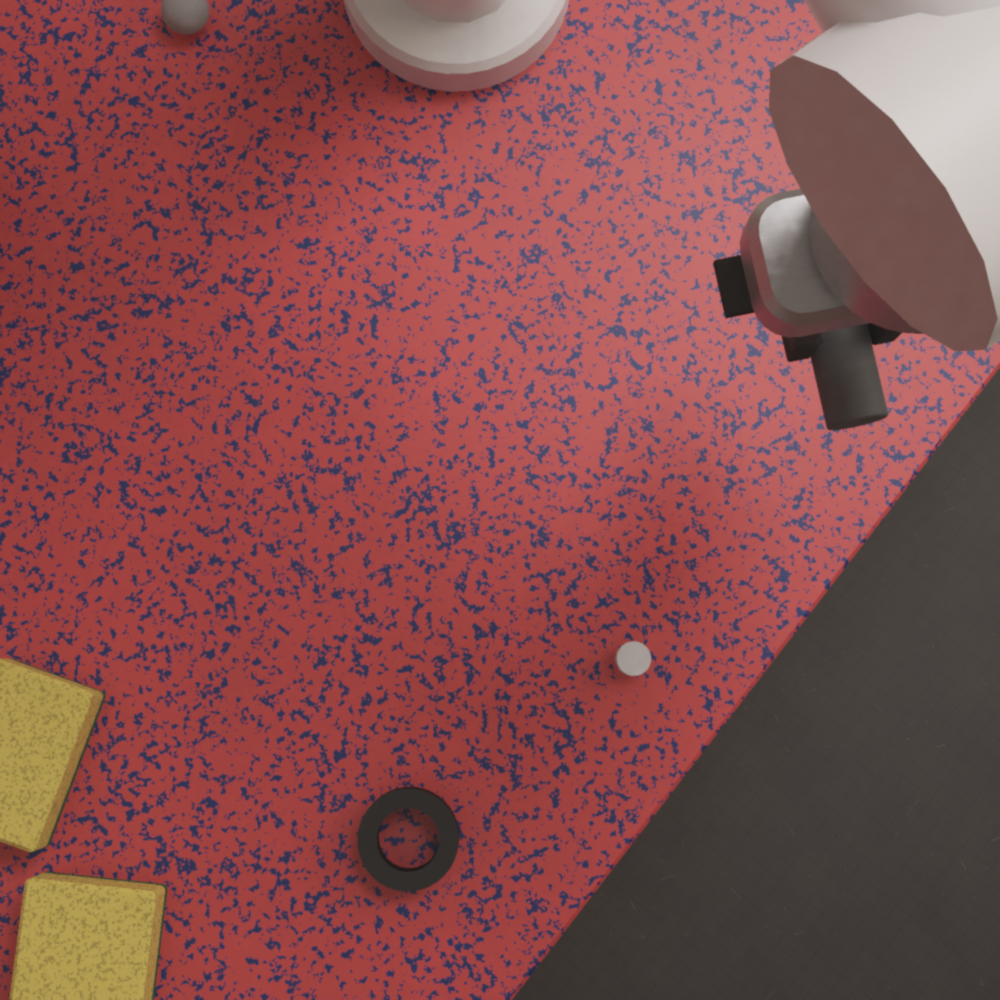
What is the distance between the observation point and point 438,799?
34.46 inches

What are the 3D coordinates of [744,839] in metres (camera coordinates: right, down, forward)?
(0.226, 0.314, 1.577)

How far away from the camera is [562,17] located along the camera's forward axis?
926mm

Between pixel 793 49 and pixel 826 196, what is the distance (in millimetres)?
481

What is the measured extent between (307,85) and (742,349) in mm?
278

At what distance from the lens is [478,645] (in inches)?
35.54

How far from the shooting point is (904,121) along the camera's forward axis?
41.7 centimetres

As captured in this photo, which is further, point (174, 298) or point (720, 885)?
point (720, 885)

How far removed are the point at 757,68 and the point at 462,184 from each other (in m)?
0.175

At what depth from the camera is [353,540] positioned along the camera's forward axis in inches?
35.77

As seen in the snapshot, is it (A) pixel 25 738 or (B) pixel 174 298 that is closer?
(A) pixel 25 738

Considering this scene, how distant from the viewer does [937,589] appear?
1.602 m

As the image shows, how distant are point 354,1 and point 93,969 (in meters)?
0.516

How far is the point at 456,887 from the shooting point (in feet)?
2.917

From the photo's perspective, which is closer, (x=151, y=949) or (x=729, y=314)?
(x=729, y=314)

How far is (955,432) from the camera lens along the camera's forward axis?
1619mm

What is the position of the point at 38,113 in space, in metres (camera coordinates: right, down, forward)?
(-0.252, -0.211, 0.933)
